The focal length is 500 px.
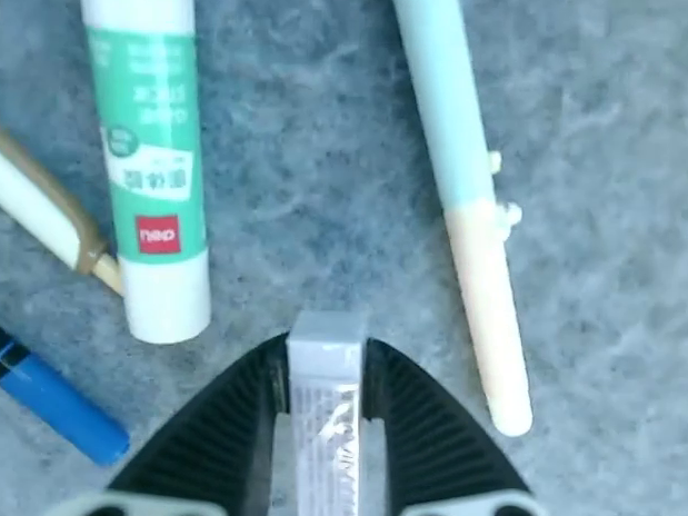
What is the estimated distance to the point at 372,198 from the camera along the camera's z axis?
120 mm

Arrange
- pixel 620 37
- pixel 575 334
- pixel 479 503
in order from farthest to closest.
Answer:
pixel 575 334 > pixel 620 37 > pixel 479 503

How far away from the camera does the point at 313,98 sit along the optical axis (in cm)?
11.1

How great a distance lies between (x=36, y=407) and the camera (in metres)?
0.14

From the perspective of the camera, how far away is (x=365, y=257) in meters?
0.13

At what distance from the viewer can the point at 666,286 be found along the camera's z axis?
4.95 inches

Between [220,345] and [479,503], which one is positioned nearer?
[479,503]

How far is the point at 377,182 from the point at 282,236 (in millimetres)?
28

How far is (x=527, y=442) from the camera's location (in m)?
0.15

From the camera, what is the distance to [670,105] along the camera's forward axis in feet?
0.35

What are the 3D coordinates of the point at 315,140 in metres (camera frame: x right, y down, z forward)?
(-0.007, -0.027, 0.115)

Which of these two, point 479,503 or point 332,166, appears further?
point 332,166

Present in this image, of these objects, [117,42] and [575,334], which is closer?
[117,42]

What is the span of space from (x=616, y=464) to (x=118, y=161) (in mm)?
162

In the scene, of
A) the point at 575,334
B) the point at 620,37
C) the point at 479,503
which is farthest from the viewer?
the point at 575,334

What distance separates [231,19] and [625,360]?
0.13 m

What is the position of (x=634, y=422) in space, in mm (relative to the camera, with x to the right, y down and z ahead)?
(85, 48, 145)

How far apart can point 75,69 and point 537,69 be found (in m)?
0.10

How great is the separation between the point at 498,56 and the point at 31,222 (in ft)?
0.37

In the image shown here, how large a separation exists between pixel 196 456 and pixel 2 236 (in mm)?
90

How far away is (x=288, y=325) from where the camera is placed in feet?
0.46

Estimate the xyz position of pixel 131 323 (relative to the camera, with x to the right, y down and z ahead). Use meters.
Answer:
(-0.051, 0.016, 0.122)

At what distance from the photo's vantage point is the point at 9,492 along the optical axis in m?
0.18
